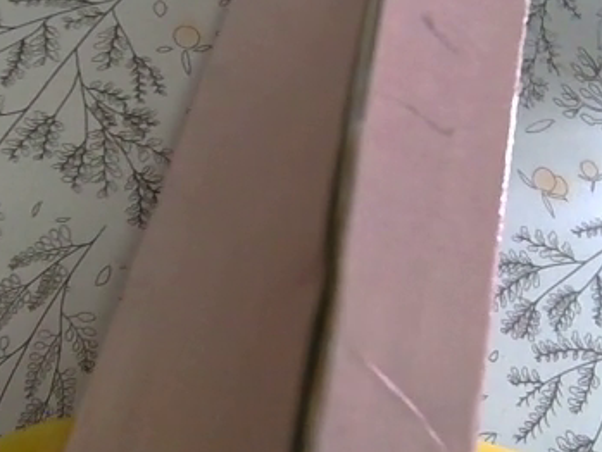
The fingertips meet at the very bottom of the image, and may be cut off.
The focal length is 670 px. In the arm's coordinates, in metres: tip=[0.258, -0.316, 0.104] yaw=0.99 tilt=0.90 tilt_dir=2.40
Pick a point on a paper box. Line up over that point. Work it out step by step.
Paper box: pixel (356, 307)
Going straight down, the gripper lands at: (227, 450)
Error right in the picture ≈ 0.004 m
Error up in the picture ≈ 0.009 m
Picture right, in the arm's axes = (cos(yaw), sin(yaw)) = (cos(0.99), sin(0.99)) = (0.549, 0.836)
Picture up, in the arm's axes = (-sin(yaw), cos(yaw)) = (-0.836, 0.549)
Move = error right · picture right + error up · picture up = 0.004 · (0.549, 0.836) + 0.009 · (-0.836, 0.549) = (-0.005, 0.008) m
New position = tip + move = (0.258, -0.316) + (-0.005, 0.008) = (0.253, -0.308) m
Distance to move = √((-0.005)² + 0.008²) = 0.009 m
Lined up before moving (within 0.02 m)? 0.009 < 0.02, so yes
